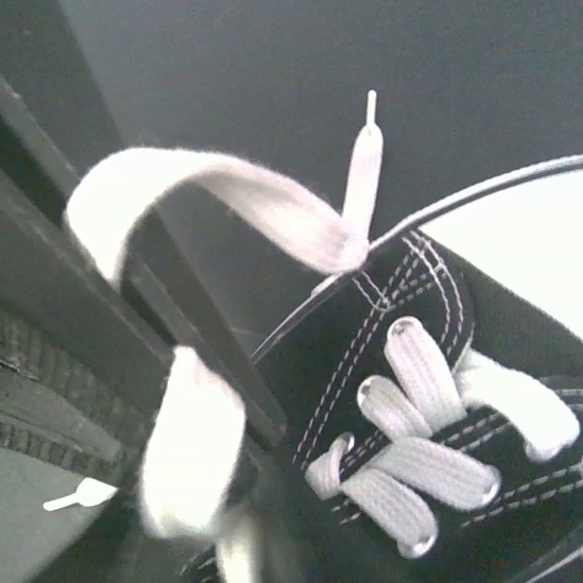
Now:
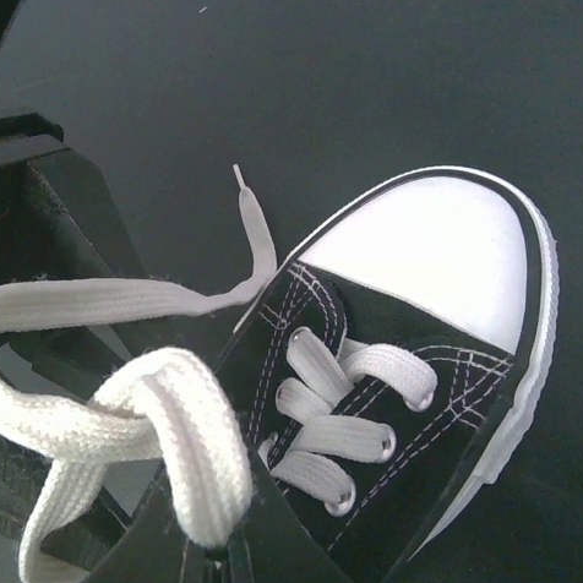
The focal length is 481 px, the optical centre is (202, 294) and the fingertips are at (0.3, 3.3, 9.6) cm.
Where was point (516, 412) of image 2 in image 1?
out of view
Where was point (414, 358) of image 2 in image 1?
[555, 398]
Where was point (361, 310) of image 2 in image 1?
[497, 320]
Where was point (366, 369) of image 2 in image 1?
[488, 396]
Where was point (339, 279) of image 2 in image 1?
[475, 272]
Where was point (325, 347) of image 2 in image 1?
[438, 353]
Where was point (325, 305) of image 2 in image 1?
[449, 300]
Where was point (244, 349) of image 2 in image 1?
[326, 318]
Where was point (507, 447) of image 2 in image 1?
out of view
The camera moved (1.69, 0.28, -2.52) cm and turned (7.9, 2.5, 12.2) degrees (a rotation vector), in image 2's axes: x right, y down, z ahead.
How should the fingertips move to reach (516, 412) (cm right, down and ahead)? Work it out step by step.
Same point in image 1: out of view, so can't triangulate
Depth by eye ≈ 12.3 cm
Right of the camera ≈ 8.2 cm
Down from the camera ≈ 3.1 cm
From the fingertips = (right, down, depth) - fingertips = (8.2, 3.1, 12.3) - (0.3, 3.3, 9.6) = (7.9, -0.2, 2.7) cm
Between the fingers? no
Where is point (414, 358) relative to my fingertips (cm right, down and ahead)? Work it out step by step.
Same point in image 1: (555, 398)
Lens distortion: small
With the camera's turn undone = (555, 398) rotated by (-7.9, -2.5, -12.2) degrees = (554, 389)
Shift in x = 554 - 414 = 140 px
Pixels from centre = 554 - 202 = 352 px
Depth = (focal length * move right - pixels from centre * move ahead) / shift = (481 * 1.69 - 352 * (-2.52)) / 140 = (812.89 - (-887.04)) / 140 = 1699.93 / 140 = 12.1 cm
Right of the camera = (x - centre x) * depth / focal length = (414 - 202) * 12.1 / 481 = 5.3 cm
Down from the camera = (y - centre y) * depth / focal length = (358 - 294) * 12.1 / 481 = 1.6 cm
From the fingertips = (right, down, depth) - fingertips = (5.3, 1.6, 12.1) - (0.3, 3.3, 9.6) = (5.0, -1.7, 2.5) cm
Between the fingers? no
